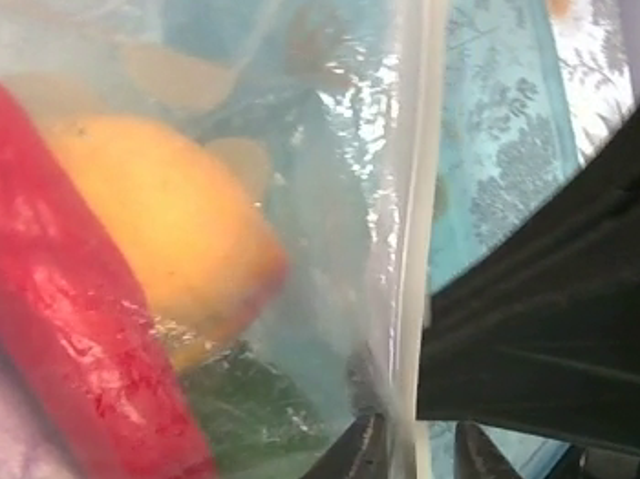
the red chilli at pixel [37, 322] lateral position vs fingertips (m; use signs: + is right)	-0.075
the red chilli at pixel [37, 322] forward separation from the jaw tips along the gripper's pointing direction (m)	0.011
